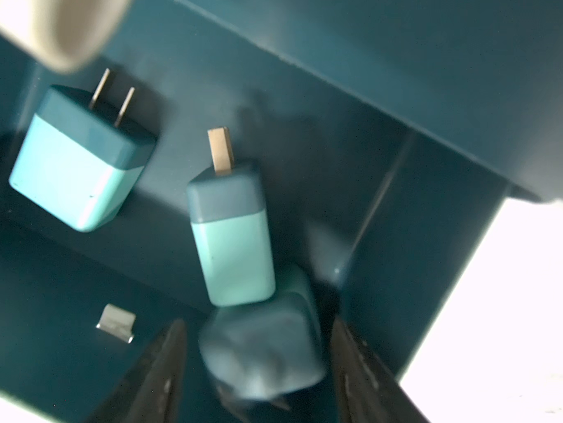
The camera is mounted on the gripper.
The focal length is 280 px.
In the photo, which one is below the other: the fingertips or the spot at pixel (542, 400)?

In the photo, the spot at pixel (542, 400) is below the fingertips.

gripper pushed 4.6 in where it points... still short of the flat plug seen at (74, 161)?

No.

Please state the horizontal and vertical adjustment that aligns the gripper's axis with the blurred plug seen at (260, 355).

Needs 0.0 in to the left and 0.6 in down to point at the blurred plug seen at (260, 355).

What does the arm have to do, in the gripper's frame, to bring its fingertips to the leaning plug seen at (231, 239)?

0.5 in to the left, 0.8 in up and 0.9 in forward.

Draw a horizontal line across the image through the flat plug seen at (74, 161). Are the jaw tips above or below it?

In the image, the jaw tips are below the flat plug seen at (74, 161).

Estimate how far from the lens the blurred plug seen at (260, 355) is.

4.2 in from the camera.

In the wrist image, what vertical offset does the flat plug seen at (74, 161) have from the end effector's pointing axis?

Moving 1.5 in up aligns it.

